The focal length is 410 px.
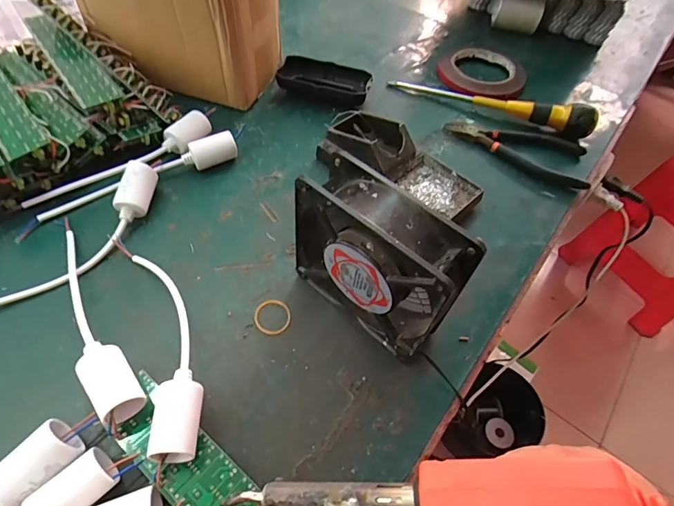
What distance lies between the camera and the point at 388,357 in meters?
0.321

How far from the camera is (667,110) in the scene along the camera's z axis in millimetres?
1596

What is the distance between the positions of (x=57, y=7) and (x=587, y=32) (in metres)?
0.700

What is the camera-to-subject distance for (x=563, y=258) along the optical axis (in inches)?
53.32

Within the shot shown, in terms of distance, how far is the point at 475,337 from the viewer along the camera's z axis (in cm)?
33.5

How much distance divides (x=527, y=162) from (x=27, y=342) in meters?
0.491

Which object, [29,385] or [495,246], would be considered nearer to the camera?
[29,385]

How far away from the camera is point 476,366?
325mm

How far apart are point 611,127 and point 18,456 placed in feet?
2.108

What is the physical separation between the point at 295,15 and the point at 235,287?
1.633ft

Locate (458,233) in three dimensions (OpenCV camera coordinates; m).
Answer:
(0.072, -0.011, 0.244)

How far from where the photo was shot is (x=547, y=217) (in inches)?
16.37

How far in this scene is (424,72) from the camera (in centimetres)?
55.3

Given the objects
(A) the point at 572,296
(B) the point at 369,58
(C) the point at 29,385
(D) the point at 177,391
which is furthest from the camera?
(A) the point at 572,296

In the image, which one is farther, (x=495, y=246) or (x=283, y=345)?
(x=495, y=246)

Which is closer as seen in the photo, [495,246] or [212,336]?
[212,336]

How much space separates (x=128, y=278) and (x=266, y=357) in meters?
0.137

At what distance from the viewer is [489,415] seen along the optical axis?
994mm

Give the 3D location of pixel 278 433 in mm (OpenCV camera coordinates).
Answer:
(-40, 124, 284)

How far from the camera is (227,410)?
0.290 m

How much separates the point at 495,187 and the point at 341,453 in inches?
11.69

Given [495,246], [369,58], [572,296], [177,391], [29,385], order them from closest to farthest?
1. [177,391]
2. [29,385]
3. [495,246]
4. [369,58]
5. [572,296]

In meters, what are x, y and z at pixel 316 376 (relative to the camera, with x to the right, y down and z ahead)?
(-0.015, 0.093, 0.309)
